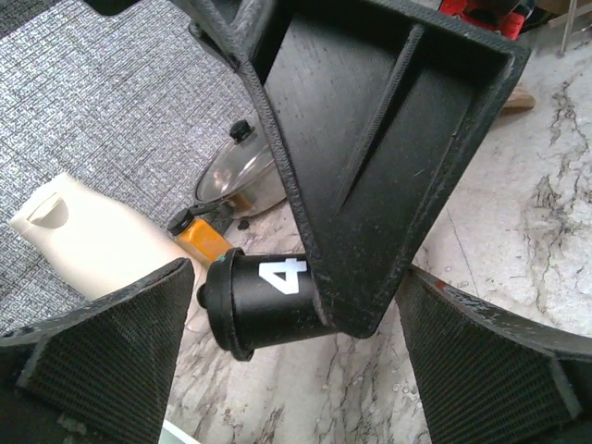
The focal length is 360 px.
Query: Tell me the distance from the viewpoint to point x=226, y=384.
Result: 38.3 centimeters
Query: Could you tell me how far apart point x=61, y=367 and point x=425, y=406 really are?
Result: 10.1 centimeters
Query: Give me the range from the camera to point x=65, y=202.
Result: 43.0 centimeters
